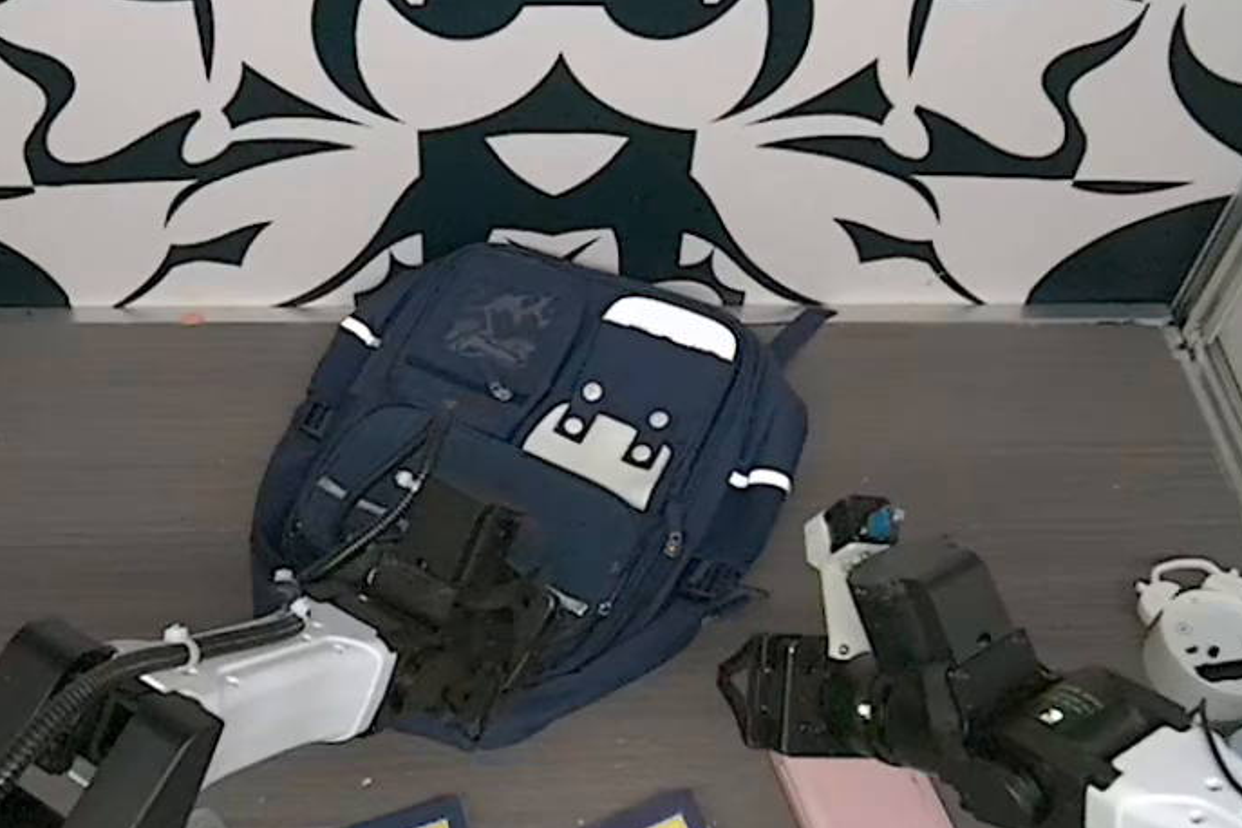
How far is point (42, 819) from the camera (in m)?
0.519
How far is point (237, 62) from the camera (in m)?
1.095
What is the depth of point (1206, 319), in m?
1.268
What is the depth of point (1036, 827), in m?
0.618
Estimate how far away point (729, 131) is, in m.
1.147
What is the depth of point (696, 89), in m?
1.114
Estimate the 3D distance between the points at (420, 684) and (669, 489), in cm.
37.5
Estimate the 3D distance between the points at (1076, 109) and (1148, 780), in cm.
73.9
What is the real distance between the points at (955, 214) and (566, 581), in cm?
51.3
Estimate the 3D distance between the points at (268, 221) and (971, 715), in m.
0.779
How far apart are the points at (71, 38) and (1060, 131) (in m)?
0.809
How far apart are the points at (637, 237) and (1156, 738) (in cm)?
73.7
